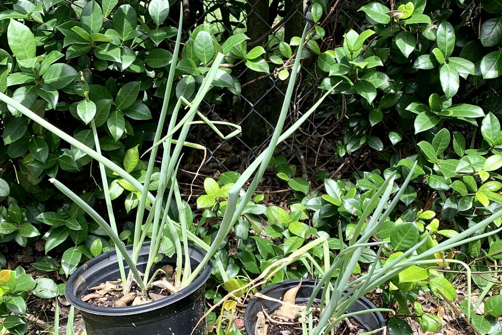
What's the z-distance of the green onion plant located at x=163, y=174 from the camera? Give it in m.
I'd estimate 0.943 m.
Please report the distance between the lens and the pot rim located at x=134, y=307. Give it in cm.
Looks like 93.3 cm.
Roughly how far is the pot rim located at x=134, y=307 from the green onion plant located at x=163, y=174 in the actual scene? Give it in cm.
That's roughly 16.9 cm.
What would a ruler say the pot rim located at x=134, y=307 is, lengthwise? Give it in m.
Around 0.179 m long.
